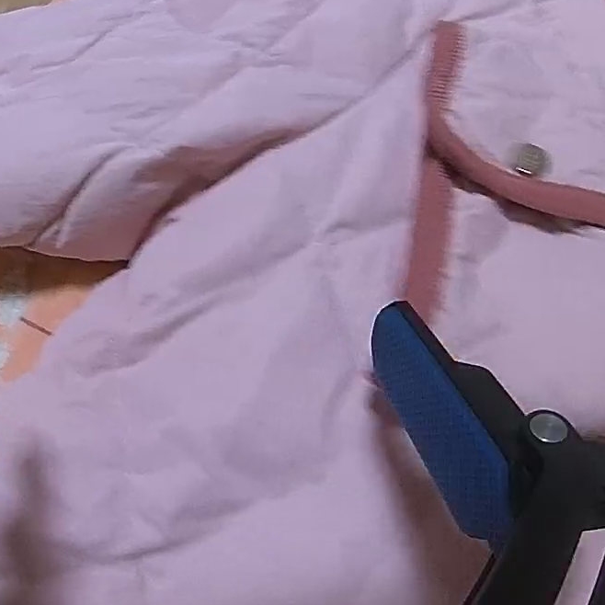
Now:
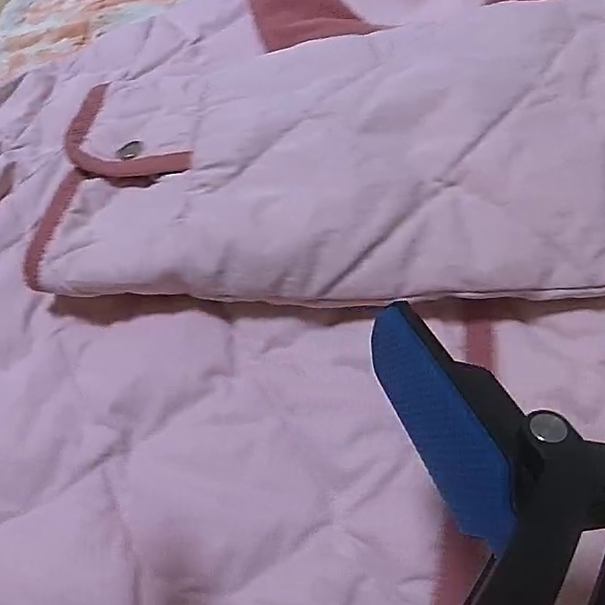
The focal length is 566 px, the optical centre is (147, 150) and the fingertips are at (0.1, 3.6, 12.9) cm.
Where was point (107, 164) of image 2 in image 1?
[495, 172]
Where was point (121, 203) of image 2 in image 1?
[525, 256]
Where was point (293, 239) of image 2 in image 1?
out of view
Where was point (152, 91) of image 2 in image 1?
[526, 61]
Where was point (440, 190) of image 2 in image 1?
out of view
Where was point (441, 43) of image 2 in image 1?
out of view
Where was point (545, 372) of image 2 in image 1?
out of view
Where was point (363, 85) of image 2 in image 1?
out of view
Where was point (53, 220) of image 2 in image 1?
[426, 260]
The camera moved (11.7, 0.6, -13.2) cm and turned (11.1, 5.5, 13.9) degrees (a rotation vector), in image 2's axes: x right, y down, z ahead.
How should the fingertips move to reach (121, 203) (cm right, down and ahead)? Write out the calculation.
Same point in image 1: (525, 256)
Lens distortion: too large to triangulate
Depth ≈ 26.9 cm
Right of the camera = (x − centre x) × depth ÷ focal length = (121 − 147) × 26.9 ÷ 566 = -1.2 cm
Down from the camera = (y − centre y) × depth ÷ focal length = (203 − 150) × 26.9 ÷ 566 = 2.5 cm
From the fingertips = (right, down, depth) − fingertips = (-1.2, 2.5, 26.9) − (0.1, 3.6, 12.9) = (-1.3, -1.1, 14.0) cm
Would the fingertips close on that exact spot? no
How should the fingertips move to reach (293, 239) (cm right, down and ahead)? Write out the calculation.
Same point in image 1: out of view, so can't triangulate
Depth ≈ 20.2 cm
Right of the camera ≈ 5.4 cm
Down from the camera ≈ 3.3 cm
From the fingertips = (right, down, depth) − fingertips = (5.4, 3.3, 20.2) − (0.1, 3.6, 12.9) = (5.3, -0.3, 7.3) cm
Would the fingertips close on that exact spot? no
